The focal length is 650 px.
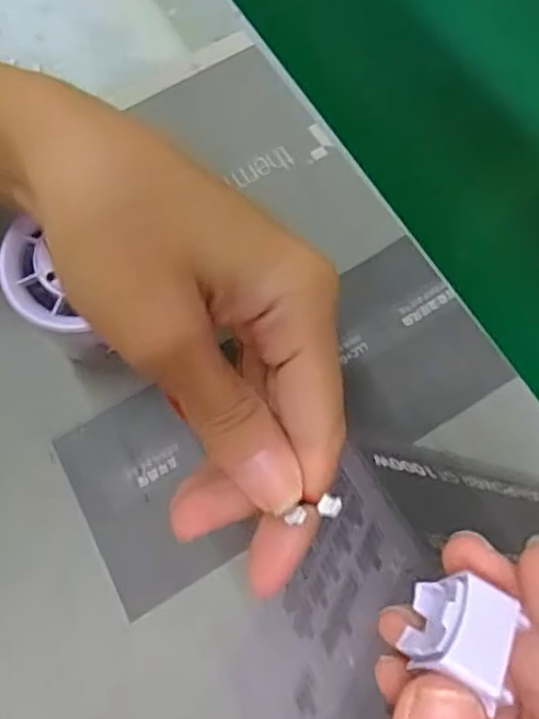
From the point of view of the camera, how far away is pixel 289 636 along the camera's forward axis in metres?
0.24

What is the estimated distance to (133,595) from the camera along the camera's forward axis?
0.24m

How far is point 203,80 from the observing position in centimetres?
29.7

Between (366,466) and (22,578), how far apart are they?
13.1 centimetres

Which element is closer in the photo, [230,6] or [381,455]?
[381,455]

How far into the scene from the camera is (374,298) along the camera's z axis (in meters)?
0.27

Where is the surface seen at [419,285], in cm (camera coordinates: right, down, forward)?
(6.1, -3.2, 27.1)

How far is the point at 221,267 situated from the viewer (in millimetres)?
164

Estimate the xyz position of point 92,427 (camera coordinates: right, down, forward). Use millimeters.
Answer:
(-70, 25, 260)

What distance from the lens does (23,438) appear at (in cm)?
25.9

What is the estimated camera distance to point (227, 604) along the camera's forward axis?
0.25 meters

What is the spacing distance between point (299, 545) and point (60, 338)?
0.452 feet

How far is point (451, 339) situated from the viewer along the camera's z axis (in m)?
0.27

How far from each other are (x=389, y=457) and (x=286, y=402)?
0.09 metres

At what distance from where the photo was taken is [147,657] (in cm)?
24.1

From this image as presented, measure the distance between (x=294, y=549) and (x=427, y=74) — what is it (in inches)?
21.88

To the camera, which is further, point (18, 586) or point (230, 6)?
point (230, 6)

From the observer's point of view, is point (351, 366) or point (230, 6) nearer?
point (351, 366)

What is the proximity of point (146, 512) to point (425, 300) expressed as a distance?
13.7 centimetres

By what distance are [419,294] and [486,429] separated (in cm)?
5.7

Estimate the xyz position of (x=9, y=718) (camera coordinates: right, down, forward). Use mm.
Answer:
(-87, 116, 234)
